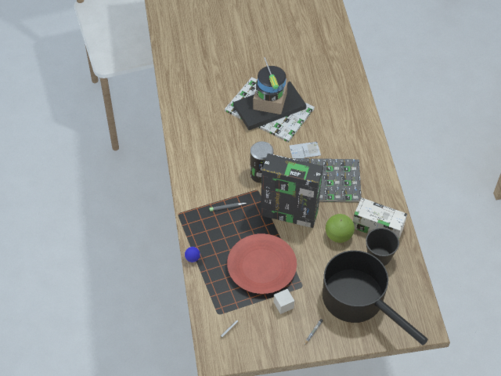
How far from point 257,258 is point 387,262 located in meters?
0.355

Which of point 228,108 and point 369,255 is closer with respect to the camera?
point 369,255

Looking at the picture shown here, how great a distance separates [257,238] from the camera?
2.682m

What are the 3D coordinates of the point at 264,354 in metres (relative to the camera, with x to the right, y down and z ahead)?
(0.038, 0.432, 2.493)

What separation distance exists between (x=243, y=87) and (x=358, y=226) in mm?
620

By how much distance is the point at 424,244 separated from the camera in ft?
11.887

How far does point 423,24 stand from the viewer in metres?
4.299

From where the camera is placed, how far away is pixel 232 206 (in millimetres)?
2753

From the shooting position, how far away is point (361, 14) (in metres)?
4.334

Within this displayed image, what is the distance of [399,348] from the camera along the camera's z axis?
250.5 cm

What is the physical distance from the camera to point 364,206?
2680 millimetres

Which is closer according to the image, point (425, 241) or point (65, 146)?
point (425, 241)

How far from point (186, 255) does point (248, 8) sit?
1.012 m

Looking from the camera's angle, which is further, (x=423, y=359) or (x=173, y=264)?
(x=173, y=264)

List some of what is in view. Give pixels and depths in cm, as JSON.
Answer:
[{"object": "card", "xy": [304, 150], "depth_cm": 288.2}, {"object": "box", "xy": [378, 218], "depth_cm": 265.7}]

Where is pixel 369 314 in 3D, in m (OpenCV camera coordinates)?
(0.312, 0.332, 2.525)

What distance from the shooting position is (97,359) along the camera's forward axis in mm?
3335

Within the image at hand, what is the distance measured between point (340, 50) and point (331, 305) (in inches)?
38.06
